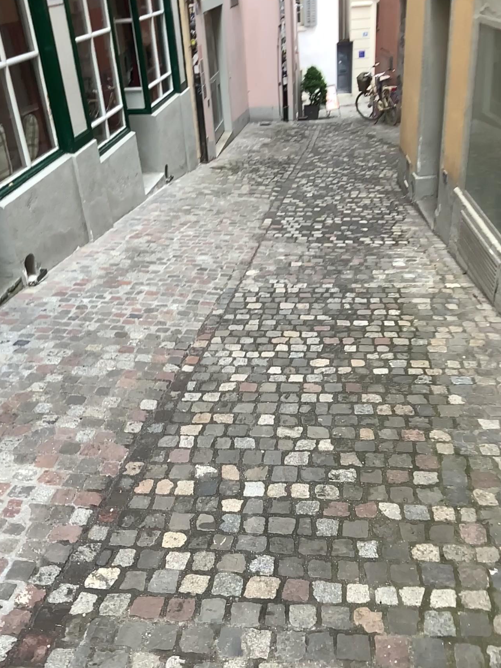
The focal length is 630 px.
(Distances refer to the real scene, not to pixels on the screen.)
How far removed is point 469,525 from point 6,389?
2.33m

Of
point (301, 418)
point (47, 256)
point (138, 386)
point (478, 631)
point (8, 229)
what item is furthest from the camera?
point (47, 256)

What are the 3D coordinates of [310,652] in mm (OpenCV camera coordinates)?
(171, 910, 1789)

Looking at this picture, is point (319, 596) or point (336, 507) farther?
point (336, 507)

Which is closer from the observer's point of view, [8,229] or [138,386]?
[138,386]

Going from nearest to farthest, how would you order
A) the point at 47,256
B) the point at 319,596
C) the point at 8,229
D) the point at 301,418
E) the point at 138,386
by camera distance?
the point at 319,596
the point at 301,418
the point at 138,386
the point at 8,229
the point at 47,256

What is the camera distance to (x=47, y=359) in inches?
140

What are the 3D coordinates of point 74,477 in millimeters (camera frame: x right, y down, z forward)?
(-732, 597, 2595)

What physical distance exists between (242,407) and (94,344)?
3.71 ft

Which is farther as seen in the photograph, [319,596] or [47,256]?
[47,256]

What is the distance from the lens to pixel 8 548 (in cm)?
221

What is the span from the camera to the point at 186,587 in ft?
6.67

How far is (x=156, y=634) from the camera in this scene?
1875 mm

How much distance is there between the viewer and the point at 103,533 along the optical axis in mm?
2279

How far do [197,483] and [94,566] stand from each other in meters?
0.55

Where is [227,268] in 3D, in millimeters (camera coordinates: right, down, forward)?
(-176, -505, 4828)

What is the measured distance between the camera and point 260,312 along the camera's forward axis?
414 centimetres

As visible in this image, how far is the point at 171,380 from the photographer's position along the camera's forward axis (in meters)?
3.35

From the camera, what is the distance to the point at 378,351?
356 cm

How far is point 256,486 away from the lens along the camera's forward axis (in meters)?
2.51

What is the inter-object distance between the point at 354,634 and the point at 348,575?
0.23 metres

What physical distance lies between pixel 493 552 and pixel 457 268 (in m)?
2.91

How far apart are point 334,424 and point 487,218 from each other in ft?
7.29
